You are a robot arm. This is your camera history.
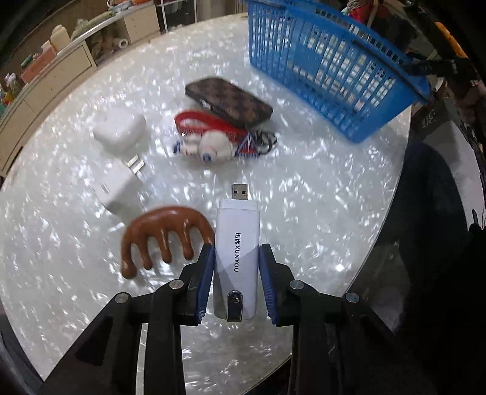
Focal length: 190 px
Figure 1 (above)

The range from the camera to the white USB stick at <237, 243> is 0.11 meters.
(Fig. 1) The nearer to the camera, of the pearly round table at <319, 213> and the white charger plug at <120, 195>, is the white charger plug.
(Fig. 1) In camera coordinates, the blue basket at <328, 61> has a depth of 0.15 meters.
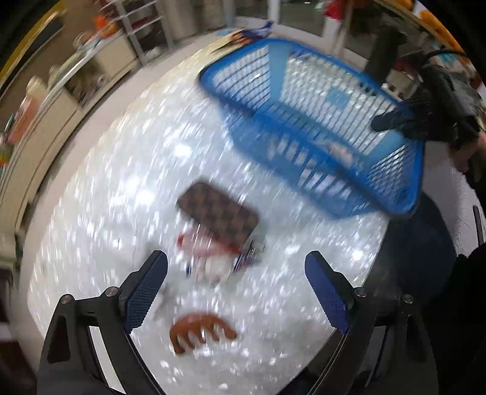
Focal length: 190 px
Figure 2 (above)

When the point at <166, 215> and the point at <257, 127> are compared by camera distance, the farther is the point at <166, 215>.
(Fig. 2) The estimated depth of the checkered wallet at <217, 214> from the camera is 0.23 meters.
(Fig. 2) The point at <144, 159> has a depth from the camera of 0.29 meters.
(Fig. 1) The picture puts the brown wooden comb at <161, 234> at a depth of 0.16 meters.
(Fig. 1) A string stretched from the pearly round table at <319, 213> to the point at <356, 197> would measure 0.06 meters.
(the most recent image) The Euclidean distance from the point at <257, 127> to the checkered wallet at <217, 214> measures 0.11 meters.
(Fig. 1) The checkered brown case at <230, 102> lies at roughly 0.19 meters from the camera.
